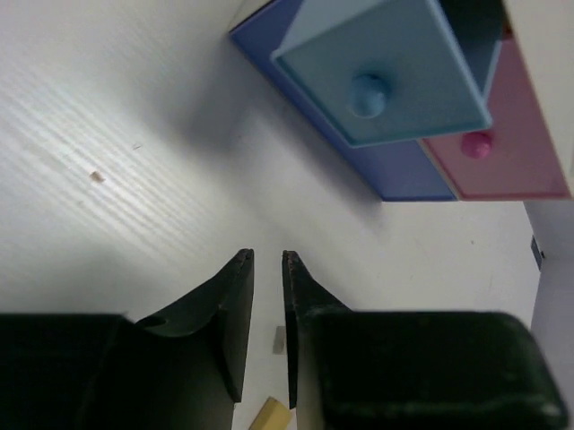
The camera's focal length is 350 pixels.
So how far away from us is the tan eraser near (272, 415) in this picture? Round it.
About 26 centimetres.
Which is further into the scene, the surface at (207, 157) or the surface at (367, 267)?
The surface at (367, 267), it's more distant.
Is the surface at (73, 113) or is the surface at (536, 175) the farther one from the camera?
The surface at (536, 175) sits farther back.
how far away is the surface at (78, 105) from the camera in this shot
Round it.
The camera is 19 centimetres from the surface at (78, 105).
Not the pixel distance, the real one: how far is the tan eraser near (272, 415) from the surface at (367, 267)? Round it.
Around 17 centimetres, point to point.
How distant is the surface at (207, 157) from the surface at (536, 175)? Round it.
I'd say 23 centimetres.
